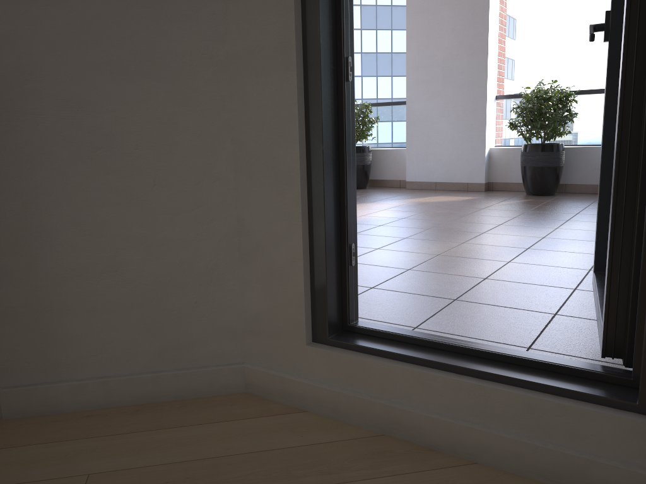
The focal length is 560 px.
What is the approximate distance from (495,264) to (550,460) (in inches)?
70.6

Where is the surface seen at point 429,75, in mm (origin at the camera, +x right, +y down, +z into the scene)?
(1269, -1972, 6637)

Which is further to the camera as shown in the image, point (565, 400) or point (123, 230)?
point (123, 230)

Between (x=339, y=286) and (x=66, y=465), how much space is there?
0.85 meters

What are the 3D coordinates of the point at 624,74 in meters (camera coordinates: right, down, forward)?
(0.67, -0.37, 1.24)

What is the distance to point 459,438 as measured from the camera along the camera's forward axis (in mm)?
1386

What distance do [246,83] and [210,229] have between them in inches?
17.4

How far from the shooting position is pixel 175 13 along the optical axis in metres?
1.56

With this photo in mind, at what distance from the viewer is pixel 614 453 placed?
3.94 ft

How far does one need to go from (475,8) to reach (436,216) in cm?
291

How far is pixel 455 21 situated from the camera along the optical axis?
6361mm

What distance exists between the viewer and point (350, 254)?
1.66 meters

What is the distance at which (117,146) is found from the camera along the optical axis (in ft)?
5.21

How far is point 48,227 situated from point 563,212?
167 inches

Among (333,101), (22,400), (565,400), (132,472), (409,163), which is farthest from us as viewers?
(409,163)

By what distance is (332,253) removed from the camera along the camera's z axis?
62.9 inches

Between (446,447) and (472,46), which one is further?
(472,46)

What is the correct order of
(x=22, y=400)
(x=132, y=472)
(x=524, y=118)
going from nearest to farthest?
(x=132, y=472) → (x=22, y=400) → (x=524, y=118)

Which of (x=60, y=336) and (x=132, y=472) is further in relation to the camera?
(x=60, y=336)

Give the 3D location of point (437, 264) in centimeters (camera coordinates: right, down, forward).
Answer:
(62, 12, 301)

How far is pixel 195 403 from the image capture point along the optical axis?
172 cm

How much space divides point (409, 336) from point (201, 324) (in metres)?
0.64

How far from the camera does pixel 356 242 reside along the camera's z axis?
169 centimetres
